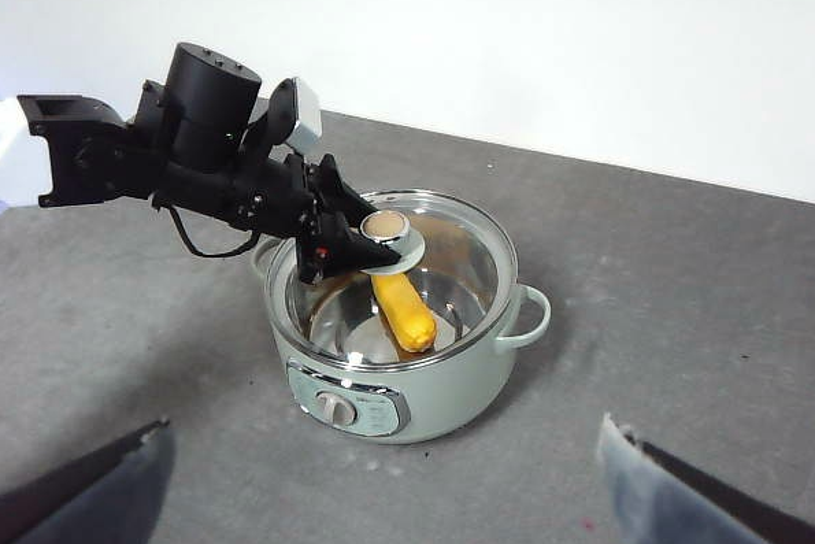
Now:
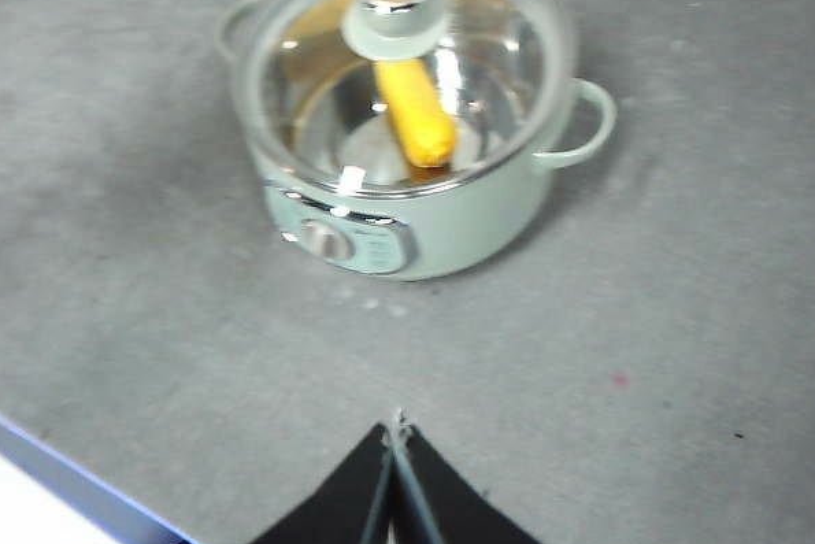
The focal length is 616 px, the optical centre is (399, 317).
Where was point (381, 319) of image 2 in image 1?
[381, 479]
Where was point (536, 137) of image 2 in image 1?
[495, 325]
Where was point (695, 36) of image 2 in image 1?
[617, 253]
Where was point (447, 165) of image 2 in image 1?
[429, 349]
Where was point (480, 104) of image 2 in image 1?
[453, 305]
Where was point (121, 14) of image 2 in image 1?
[169, 245]
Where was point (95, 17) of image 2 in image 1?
[148, 248]
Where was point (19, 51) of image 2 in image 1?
[83, 273]
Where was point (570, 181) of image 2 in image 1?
[530, 362]
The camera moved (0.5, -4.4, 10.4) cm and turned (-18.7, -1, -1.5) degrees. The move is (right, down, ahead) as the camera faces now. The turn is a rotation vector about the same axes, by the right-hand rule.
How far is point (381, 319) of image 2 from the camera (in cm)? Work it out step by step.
Same point in image 1: (381, 479)
Lens distortion: small
With the camera's turn undone = (381, 479) rotated by (18.7, 1, 1.5) degrees = (391, 274)
Disparity in y = 274 - 319 = -45 px
Pixels from centre = 274 - 317 = -43 px
Depth = (focal length * move down - pixels from centre * move ahead) / disparity = (616 * (-4.4) - (-43) * 10.4) / (-45) = (-2710.4 - (-447.2)) / (-45) = -2263.2 / (-45) = 50.3 cm
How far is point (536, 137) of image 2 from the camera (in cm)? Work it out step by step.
Same point in image 1: (495, 325)
Lens distortion: small
With the camera's turn undone = (495, 325) rotated by (18.7, 1, 1.5) degrees = (514, 120)
Disparity in x = 514 - 536 = -22 px
Pixels from centre = 514 - 399 = 115 px
Depth = (focal length * move right - pixels from centre * move ahead) / disparity = (616 * 0.5 - 115 * 10.4) / (-22) = (308 - 1196) / (-22) = -888 / (-22) = 40.4 cm
